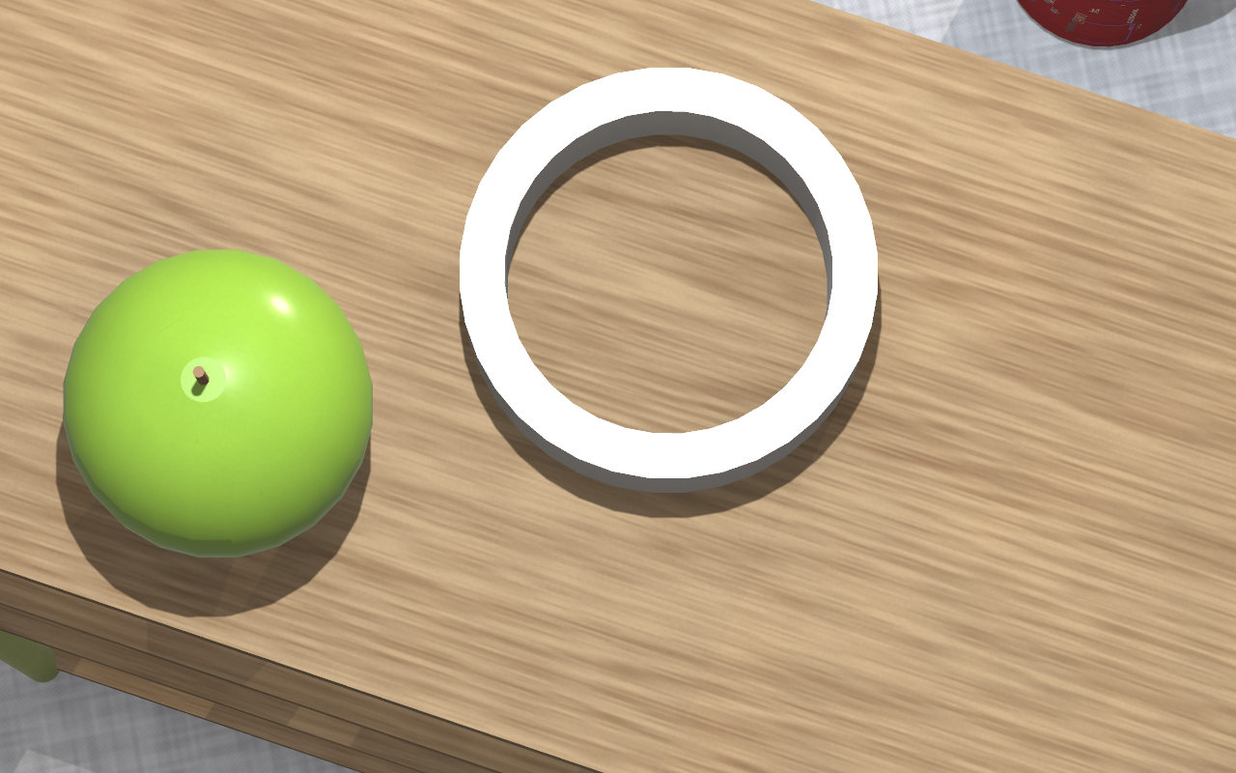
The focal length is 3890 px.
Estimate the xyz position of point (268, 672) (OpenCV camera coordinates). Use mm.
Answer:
(-94, 77, 1051)

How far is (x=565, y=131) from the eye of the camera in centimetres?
90.6

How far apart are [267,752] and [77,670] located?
2.79 inches

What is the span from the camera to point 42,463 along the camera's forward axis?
917 mm

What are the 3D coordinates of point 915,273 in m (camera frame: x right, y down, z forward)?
(0.071, -0.027, 0.924)

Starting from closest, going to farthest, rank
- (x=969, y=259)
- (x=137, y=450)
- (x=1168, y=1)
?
(x=137, y=450), (x=969, y=259), (x=1168, y=1)

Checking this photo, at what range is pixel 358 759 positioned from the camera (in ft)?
4.362

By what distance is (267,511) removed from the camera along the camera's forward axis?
2.838 ft

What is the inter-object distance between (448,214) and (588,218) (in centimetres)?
3.3

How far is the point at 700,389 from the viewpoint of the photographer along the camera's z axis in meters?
0.920

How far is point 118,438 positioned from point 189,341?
0.027m

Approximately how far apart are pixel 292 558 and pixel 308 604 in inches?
0.46

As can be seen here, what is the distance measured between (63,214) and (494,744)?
0.208m

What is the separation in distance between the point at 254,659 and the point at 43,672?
11.32 inches

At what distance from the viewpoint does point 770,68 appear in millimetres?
933

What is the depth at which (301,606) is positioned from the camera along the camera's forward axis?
912mm

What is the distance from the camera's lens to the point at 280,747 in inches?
52.79

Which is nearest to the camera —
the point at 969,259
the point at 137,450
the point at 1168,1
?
the point at 137,450

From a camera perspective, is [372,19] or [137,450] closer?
[137,450]

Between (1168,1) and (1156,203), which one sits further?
(1168,1)

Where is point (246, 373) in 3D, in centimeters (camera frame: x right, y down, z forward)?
(-8.2, -0.3, 85.6)

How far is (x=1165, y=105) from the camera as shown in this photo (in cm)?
137.8

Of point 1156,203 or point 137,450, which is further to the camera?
point 1156,203
